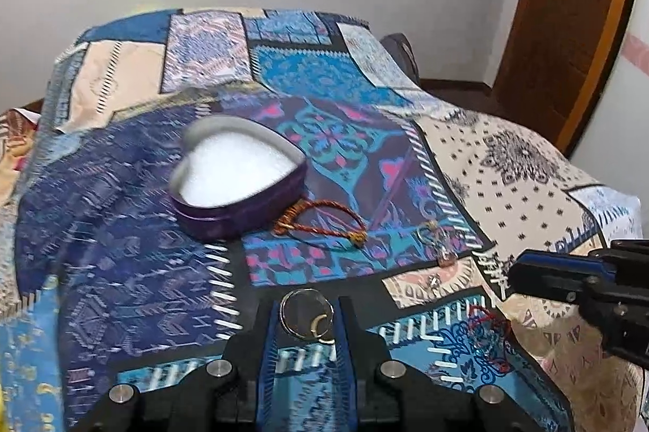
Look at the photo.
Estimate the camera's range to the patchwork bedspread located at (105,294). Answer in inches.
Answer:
6.9 in
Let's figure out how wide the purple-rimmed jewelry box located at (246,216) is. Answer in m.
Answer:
0.093 m
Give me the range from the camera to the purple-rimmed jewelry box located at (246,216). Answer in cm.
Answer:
21.3 cm
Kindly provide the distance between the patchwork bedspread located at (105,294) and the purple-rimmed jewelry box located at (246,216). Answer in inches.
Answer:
4.3 in
